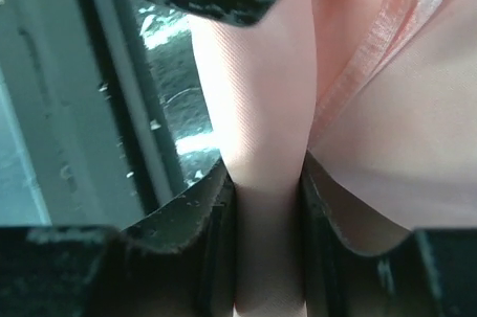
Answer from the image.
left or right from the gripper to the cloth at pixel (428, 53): Right.
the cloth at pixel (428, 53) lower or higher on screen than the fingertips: Higher.
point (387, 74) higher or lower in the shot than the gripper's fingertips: Higher.
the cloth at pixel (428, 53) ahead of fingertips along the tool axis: 0.005 metres.
